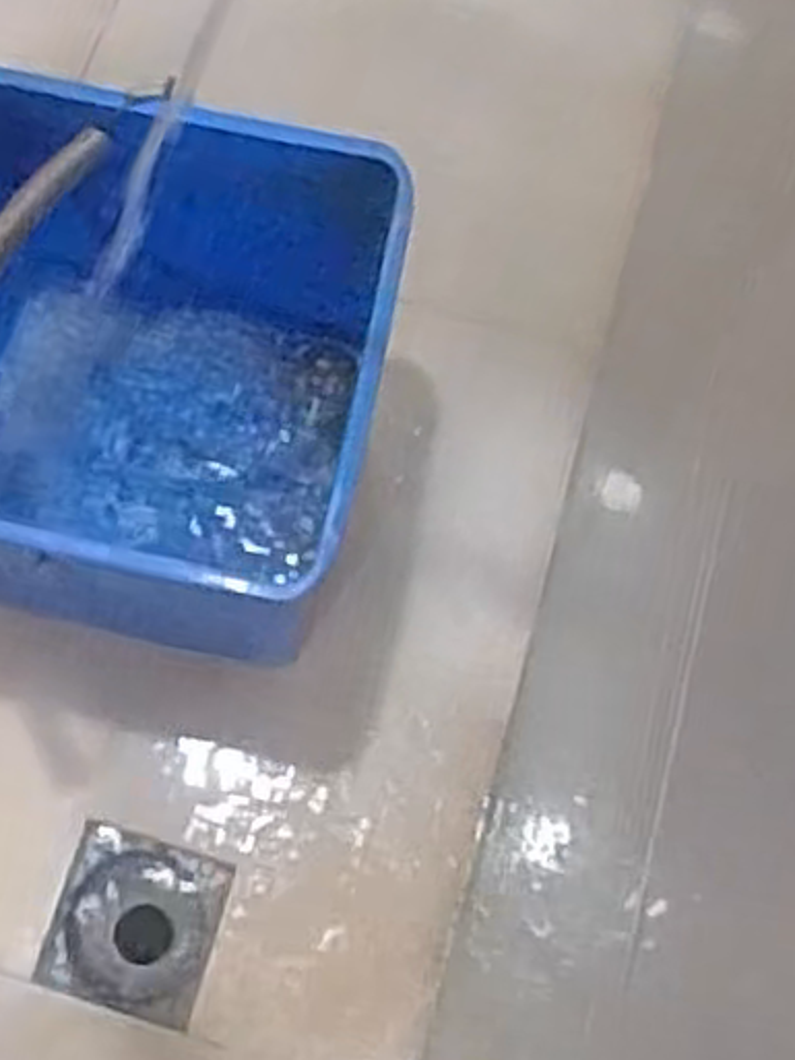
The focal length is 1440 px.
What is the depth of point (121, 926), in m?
1.045
